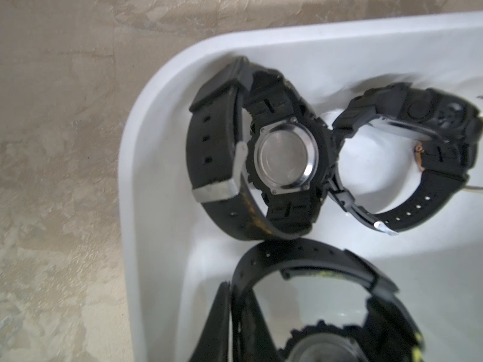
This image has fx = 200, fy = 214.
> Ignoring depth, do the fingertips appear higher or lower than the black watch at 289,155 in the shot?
lower
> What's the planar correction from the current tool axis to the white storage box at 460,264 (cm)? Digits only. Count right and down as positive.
15.8, 2.9
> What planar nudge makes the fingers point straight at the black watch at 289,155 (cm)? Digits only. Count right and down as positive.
2.9, -4.7
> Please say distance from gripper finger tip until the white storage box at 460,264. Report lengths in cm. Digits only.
16.5
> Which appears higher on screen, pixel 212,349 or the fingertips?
the fingertips
